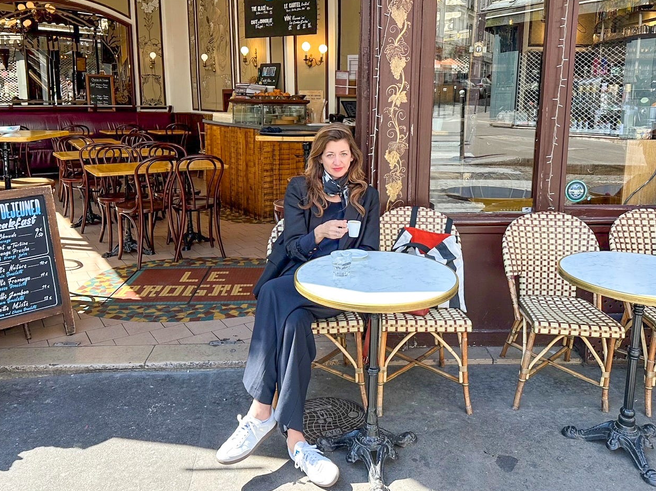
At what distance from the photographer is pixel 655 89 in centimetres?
358

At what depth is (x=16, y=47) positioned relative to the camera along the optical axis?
39.8ft

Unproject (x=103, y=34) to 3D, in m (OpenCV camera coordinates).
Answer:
(-4.64, -4.36, 12.17)

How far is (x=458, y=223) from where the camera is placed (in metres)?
3.39

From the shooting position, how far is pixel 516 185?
356 cm

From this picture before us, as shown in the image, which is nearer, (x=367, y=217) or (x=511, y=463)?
(x=511, y=463)

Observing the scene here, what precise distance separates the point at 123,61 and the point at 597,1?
10.6 meters

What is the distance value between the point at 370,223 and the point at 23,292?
2.06 metres

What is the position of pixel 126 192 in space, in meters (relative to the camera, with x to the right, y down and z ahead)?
(-2.03, -0.54, 5.93)

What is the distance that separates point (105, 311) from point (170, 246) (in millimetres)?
1874

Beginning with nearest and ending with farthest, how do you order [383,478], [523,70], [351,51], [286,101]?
[383,478]
[523,70]
[286,101]
[351,51]

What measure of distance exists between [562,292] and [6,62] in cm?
1246

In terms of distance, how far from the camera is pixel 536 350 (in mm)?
3474

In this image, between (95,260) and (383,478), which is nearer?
(383,478)

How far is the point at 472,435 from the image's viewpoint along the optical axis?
2601 millimetres

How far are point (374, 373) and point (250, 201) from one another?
504 cm

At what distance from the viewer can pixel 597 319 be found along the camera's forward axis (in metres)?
2.76

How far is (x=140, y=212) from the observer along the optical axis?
5.00 m

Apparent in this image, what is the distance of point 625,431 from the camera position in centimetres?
247

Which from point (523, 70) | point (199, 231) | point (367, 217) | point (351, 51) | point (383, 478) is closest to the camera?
point (383, 478)

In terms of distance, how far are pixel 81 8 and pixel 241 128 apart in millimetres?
6720

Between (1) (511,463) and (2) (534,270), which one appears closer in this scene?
(1) (511,463)

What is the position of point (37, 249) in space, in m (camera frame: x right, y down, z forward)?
(-1.69, 0.02, 3.43)
